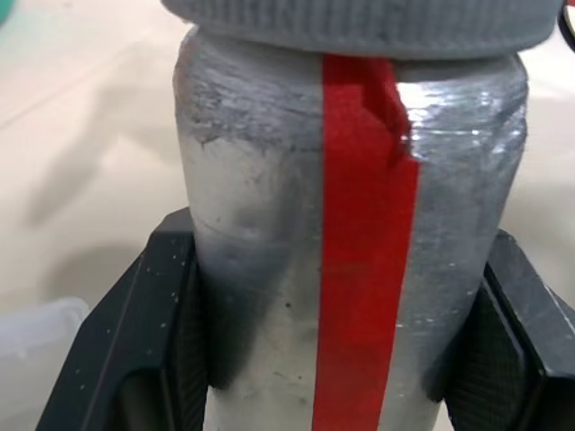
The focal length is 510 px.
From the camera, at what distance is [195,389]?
7.3cm

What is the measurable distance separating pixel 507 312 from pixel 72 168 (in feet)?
0.936

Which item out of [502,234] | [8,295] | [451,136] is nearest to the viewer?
[451,136]

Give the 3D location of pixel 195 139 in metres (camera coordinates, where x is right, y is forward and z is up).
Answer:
(-0.011, 0.061, 0.009)

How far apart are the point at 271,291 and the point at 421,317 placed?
0.063 ft

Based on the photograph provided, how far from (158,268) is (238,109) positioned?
2.8 centimetres

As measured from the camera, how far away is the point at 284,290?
6.2cm

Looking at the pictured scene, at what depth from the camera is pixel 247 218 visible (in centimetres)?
6.0

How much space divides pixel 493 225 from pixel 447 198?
0.011m

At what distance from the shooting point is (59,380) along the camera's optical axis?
0.061 meters

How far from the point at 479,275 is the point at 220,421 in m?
0.048

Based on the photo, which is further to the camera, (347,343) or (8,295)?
(8,295)

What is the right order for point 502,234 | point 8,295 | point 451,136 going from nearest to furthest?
1. point 451,136
2. point 502,234
3. point 8,295

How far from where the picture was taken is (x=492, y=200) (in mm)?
61

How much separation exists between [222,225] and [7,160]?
0.290m

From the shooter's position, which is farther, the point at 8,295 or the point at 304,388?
the point at 8,295

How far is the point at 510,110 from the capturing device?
6.0 centimetres

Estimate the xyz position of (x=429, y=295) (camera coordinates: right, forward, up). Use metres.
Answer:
(0.017, 0.063, -0.010)

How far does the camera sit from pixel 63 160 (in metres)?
0.305

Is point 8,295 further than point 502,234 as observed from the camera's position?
Yes

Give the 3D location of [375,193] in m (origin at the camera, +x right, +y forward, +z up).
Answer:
(0.010, 0.056, 0.003)

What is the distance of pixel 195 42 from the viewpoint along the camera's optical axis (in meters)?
0.061

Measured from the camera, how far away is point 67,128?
32.9 cm
